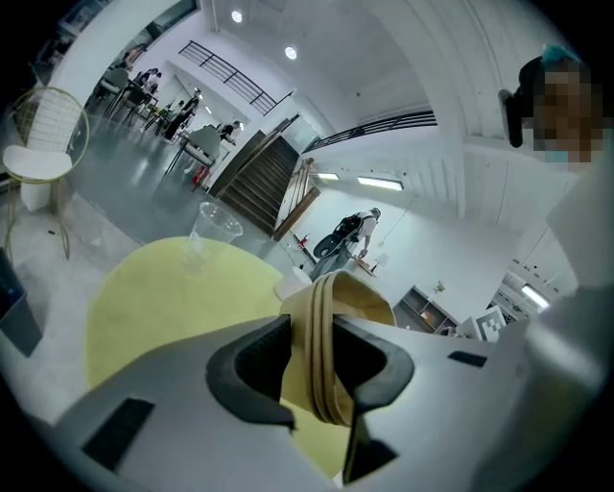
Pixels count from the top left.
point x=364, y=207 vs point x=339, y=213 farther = Point x=339, y=213
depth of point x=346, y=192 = 4.11 m
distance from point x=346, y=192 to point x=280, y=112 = 2.74 m
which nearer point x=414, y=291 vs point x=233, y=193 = Point x=414, y=291
